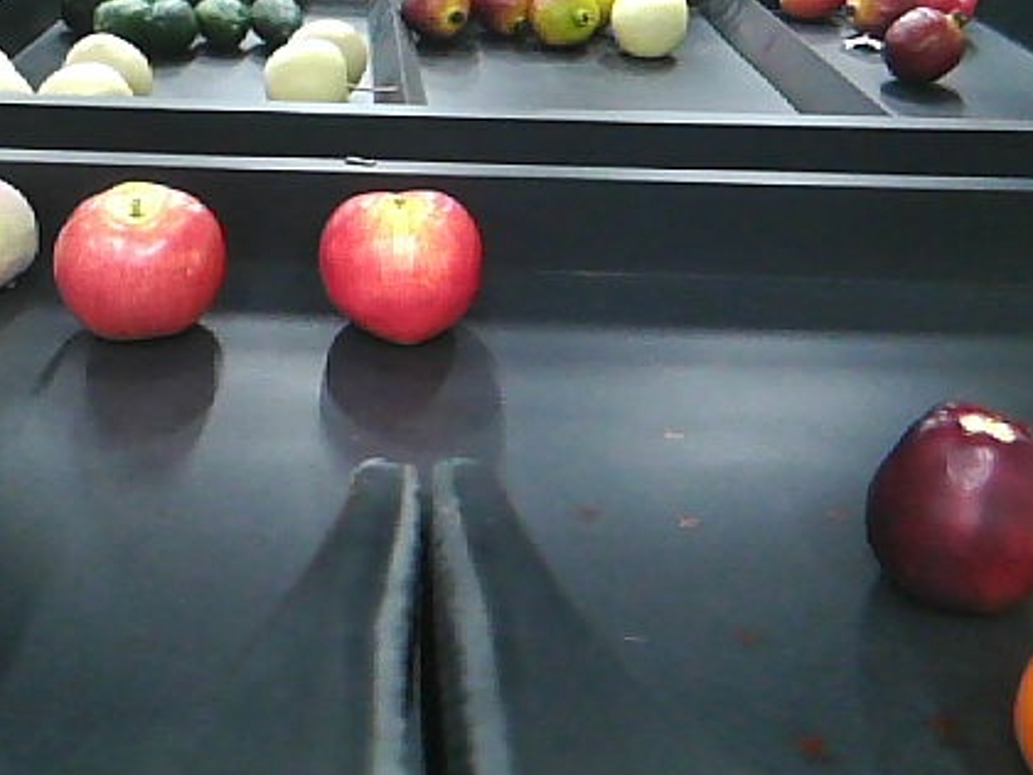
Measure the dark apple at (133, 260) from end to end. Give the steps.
Physical size ~ 9.8 cm
Edge pixels: (52, 260), (225, 260)
Size in the image = 225 - 52 = 173 px
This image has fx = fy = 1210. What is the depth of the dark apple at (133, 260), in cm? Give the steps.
Depth = focal length * physical size / size in the image = 1210 * 9.8 / 173 = 68.5 cm
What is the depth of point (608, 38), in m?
1.439
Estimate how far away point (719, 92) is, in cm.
124.9
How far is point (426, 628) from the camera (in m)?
0.100
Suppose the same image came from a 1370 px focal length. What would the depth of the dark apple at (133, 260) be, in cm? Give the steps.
Depth = focal length * physical size / size in the image = 1370 * 9.8 / 173 = 77.6 cm
